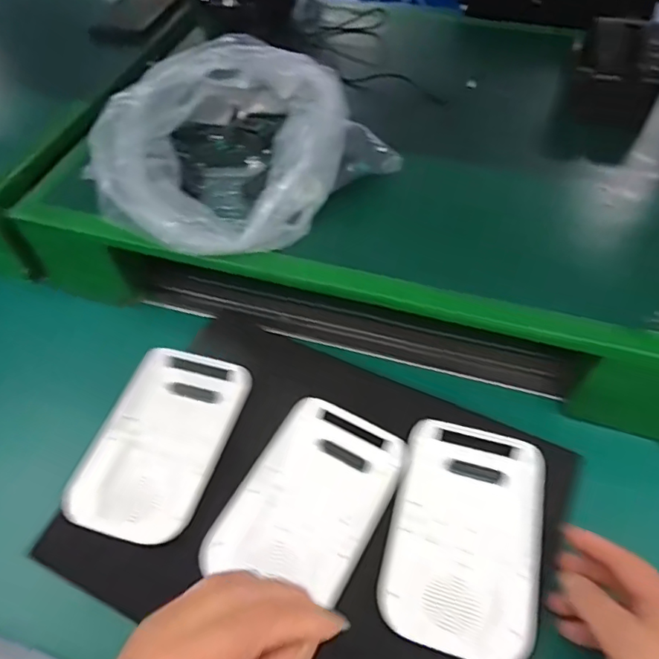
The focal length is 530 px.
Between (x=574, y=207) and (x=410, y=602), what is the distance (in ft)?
1.420

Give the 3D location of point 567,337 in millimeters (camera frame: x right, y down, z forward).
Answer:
(181, 6, 402)

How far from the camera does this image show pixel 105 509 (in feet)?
1.320

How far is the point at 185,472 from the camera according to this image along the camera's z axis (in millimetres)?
418

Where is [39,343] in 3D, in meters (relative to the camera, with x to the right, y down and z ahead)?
(-0.356, 0.017, 0.651)

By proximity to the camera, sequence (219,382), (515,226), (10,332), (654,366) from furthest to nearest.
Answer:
(10,332) → (515,226) → (219,382) → (654,366)

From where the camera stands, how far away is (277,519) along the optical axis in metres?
0.394

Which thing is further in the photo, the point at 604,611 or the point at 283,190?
the point at 283,190

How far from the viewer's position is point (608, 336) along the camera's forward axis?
1.273 feet

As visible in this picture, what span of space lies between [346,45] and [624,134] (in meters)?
0.323

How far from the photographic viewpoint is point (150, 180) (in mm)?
439

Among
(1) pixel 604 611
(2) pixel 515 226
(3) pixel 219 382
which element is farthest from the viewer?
(2) pixel 515 226

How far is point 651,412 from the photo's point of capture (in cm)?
41.6

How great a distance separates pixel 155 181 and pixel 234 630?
345 millimetres

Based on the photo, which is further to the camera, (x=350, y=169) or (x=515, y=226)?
(x=515, y=226)

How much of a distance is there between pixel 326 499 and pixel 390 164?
30.2cm

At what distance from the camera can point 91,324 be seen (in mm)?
688

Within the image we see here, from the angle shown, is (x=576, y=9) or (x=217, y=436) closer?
(x=217, y=436)

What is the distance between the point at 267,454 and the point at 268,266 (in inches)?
5.91

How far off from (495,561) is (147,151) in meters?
0.410

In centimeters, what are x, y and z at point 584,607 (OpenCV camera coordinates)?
(15.7, 17.1, 32.6)

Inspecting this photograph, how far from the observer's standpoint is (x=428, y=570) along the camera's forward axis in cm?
36.6

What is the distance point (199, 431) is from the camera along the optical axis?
0.437m
